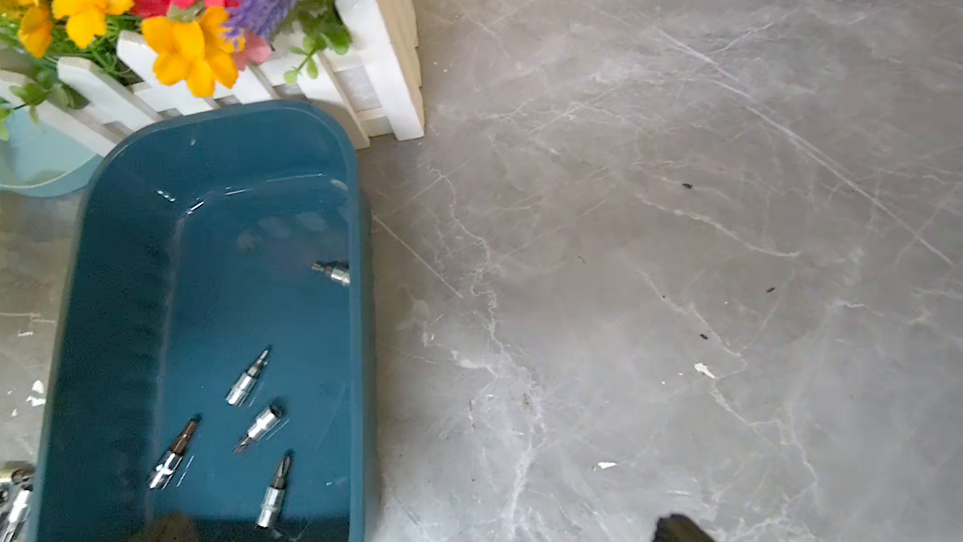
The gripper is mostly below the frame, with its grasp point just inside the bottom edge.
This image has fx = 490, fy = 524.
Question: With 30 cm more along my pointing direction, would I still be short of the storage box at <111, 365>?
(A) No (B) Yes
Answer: A

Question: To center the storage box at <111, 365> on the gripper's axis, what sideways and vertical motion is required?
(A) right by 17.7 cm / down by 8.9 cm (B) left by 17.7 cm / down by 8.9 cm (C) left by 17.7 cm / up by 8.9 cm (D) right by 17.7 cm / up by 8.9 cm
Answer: B

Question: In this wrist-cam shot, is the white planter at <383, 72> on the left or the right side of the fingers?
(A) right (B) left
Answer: B

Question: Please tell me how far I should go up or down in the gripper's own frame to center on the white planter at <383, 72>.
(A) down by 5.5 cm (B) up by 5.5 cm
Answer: B

